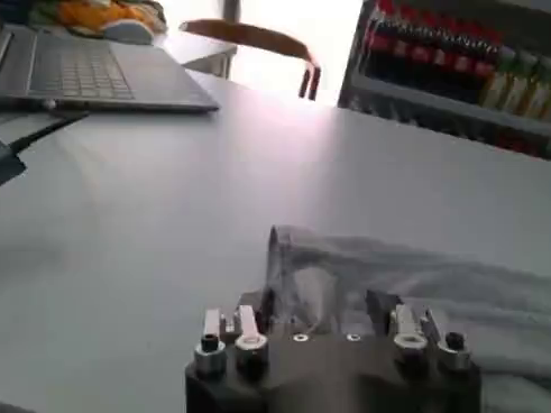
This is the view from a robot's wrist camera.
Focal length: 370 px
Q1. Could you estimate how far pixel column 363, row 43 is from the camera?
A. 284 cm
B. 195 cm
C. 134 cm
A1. C

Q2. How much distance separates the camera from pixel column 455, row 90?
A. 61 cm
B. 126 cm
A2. B

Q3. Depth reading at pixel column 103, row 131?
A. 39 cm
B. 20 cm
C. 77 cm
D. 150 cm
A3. A

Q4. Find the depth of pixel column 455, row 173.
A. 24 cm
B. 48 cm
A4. B

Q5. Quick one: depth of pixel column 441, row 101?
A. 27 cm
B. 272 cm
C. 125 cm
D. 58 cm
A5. C

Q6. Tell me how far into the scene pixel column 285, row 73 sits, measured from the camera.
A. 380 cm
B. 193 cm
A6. B

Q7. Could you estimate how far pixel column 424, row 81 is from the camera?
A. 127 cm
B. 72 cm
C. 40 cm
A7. A

